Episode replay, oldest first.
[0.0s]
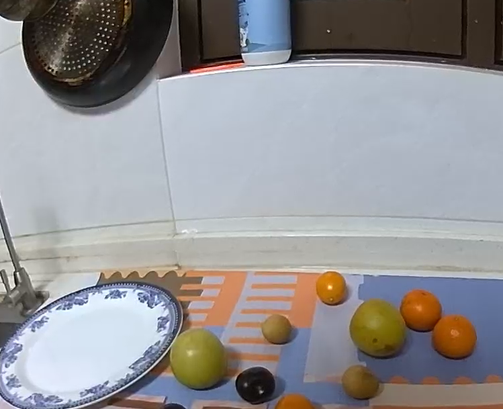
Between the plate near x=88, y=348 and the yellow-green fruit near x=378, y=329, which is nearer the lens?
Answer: the yellow-green fruit
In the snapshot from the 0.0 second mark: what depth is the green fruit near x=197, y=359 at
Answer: about 12 inches
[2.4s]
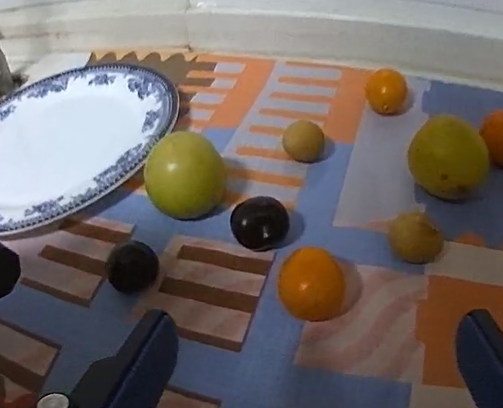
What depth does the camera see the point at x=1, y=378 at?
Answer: about 8 inches
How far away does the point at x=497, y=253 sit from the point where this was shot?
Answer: about 9 inches
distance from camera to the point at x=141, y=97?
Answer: about 14 inches
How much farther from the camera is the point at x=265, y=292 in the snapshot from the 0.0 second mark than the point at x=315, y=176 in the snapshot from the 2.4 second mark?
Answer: 7 inches
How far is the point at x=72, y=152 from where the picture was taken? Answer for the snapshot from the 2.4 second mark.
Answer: about 13 inches
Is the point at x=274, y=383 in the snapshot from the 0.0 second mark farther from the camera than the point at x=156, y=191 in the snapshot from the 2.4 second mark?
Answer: yes
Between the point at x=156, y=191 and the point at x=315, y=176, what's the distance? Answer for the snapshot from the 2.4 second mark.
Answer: about 4 inches
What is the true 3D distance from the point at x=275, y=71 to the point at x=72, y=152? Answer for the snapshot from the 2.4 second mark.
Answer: about 7 inches
